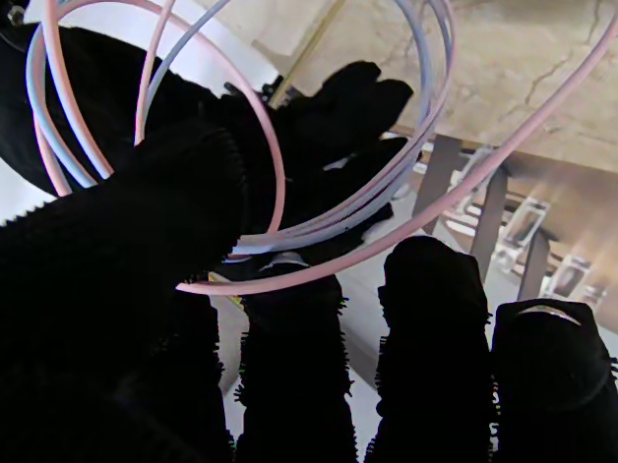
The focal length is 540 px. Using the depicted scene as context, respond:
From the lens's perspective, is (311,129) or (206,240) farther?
(311,129)

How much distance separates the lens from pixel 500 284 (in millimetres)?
567

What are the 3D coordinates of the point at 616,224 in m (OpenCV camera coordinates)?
(0.287, -0.007, 0.501)

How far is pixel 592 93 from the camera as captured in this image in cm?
39.1

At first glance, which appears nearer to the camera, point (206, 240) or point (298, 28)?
point (206, 240)

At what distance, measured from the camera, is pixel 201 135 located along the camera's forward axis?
0.09m

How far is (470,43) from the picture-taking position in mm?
428

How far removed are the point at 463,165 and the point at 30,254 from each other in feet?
2.24

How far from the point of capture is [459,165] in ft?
2.31

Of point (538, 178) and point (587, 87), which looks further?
point (538, 178)

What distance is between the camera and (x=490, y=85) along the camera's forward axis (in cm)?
47.4

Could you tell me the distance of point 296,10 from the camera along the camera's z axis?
0.58 meters

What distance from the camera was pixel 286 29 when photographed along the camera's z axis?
2.181 feet

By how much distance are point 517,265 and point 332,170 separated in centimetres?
40.9

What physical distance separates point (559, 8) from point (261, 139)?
0.23m

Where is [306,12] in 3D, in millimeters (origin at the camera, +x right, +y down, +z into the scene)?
(-3, -239, 574)

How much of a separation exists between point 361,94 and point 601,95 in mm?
259

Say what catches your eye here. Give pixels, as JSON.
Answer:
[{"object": "coil", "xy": [427, 49]}]
